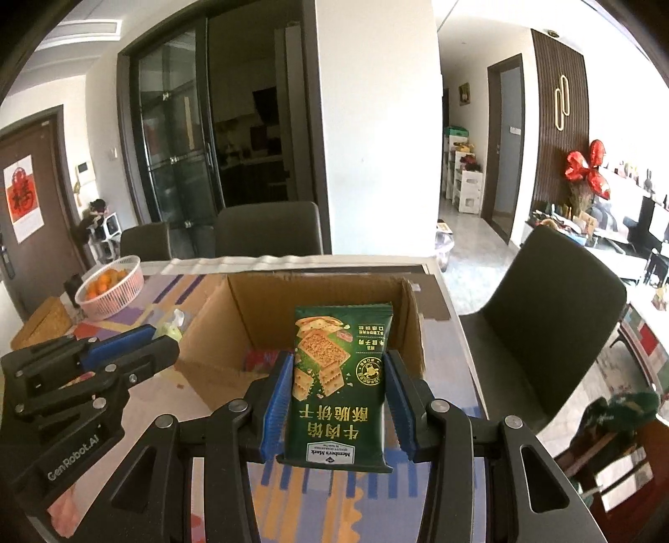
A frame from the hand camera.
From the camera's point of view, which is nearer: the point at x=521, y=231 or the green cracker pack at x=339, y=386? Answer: The green cracker pack at x=339, y=386
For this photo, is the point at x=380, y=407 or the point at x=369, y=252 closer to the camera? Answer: The point at x=380, y=407
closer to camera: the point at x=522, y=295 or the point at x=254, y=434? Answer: The point at x=254, y=434
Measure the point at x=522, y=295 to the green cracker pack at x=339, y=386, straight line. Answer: Approx. 69.1 cm
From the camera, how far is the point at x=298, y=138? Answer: Approx. 132.2 cm
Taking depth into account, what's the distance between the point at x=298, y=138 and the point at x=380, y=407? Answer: Approx. 155.3 cm
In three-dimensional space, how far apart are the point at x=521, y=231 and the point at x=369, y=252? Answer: Approx. 170.7 cm
